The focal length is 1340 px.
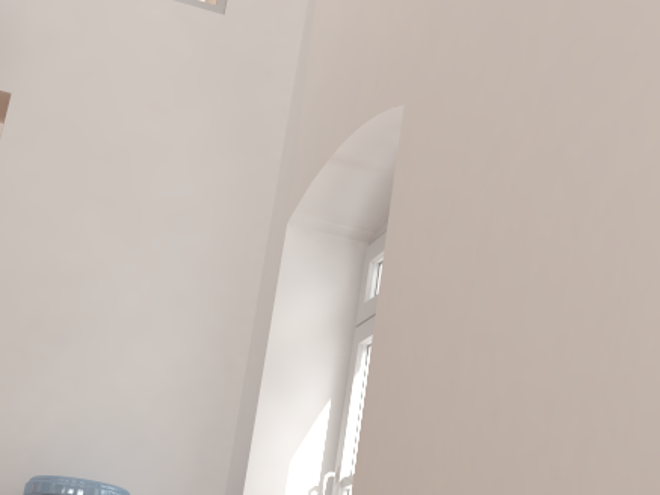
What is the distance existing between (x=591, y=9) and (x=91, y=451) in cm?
299

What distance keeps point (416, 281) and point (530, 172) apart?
2.29 feet

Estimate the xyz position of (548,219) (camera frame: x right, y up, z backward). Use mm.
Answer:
(472, 60, -2857)

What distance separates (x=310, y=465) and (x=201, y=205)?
119 centimetres

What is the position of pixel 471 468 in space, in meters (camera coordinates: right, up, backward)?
(0.31, -0.49, -2.95)

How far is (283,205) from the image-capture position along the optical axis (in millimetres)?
5467

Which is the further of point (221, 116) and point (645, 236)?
point (221, 116)

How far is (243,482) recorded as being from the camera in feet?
16.4

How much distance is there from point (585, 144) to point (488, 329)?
1.71ft

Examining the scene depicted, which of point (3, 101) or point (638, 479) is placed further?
point (3, 101)

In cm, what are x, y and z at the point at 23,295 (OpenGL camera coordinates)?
(-117, -18, -524)

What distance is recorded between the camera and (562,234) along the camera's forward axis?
2.77 m

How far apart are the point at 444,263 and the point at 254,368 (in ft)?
6.51

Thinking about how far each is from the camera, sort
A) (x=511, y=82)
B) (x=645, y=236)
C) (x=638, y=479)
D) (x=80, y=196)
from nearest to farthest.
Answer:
(x=638, y=479) < (x=645, y=236) < (x=511, y=82) < (x=80, y=196)

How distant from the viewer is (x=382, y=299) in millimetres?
3873

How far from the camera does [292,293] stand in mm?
5245

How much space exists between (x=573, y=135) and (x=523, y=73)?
1.36 feet

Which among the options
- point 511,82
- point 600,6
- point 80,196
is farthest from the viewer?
point 80,196

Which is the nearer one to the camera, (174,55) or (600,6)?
(600,6)

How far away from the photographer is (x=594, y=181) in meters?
2.68

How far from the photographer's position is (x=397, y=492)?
3378 millimetres

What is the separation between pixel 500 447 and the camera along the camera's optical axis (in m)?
2.83

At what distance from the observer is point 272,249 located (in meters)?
5.46
